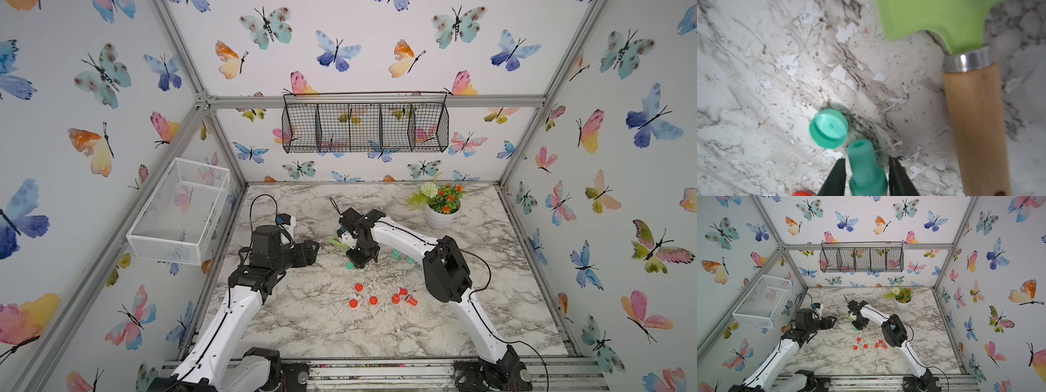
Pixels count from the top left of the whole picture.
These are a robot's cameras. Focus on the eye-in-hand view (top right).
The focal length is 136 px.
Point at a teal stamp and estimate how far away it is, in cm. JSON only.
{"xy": [864, 171], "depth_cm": 8.5}
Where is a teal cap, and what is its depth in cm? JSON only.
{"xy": [828, 128], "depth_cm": 9.8}
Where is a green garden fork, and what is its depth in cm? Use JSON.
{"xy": [951, 0], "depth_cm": 6.3}
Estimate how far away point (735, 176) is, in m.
0.128
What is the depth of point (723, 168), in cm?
12.6
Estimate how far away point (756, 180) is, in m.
0.127
